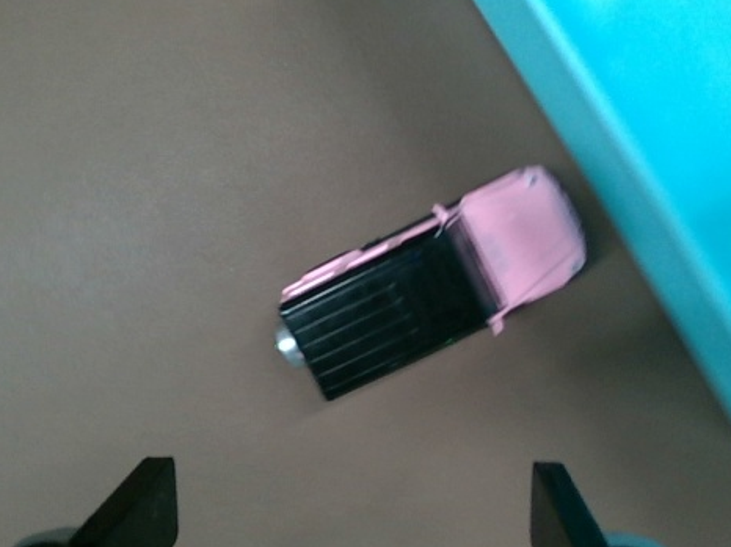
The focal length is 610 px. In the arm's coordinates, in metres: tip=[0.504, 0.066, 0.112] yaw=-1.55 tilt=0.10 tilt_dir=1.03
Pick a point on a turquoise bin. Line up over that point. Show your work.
Turquoise bin: pixel (697, 24)
Where the gripper would land: (391, 370)
Offset right in the picture ≈ 0.132 m
Offset up in the picture ≈ 0.148 m
Picture right, in the arm's axes = (cos(yaw), sin(yaw)) = (cos(-1.55), sin(-1.55)) = (0.021, -1.000)
Picture up, in the arm's axes = (-sin(yaw), cos(yaw)) = (1.000, 0.021)
Move = offset right * picture right + offset up * picture up = 0.132 * (0.021, -1.000) + 0.148 * (1.000, 0.021) = (0.151, -0.129) m
New position = tip + move = (0.504, 0.066) + (0.151, -0.129) = (0.655, -0.063) m
Length of the move = sqrt(0.151^2 + (-0.129)^2) = 0.199 m
Already lined up (within 0.02 m)? 0.199 >= 0.02, so no
